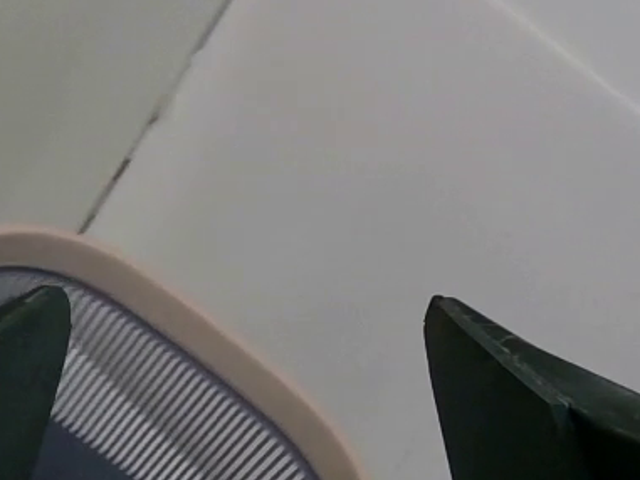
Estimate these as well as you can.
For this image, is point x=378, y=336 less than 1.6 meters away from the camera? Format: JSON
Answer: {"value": true}
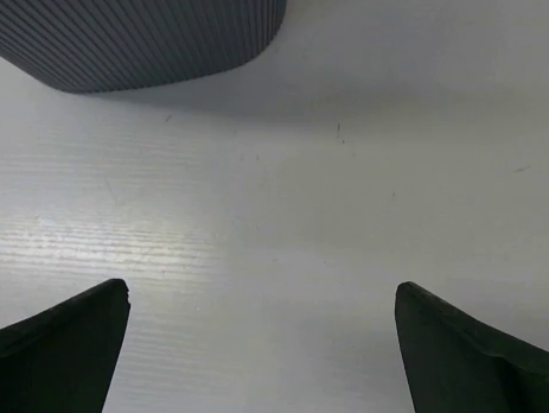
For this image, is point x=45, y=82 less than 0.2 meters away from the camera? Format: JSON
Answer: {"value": false}
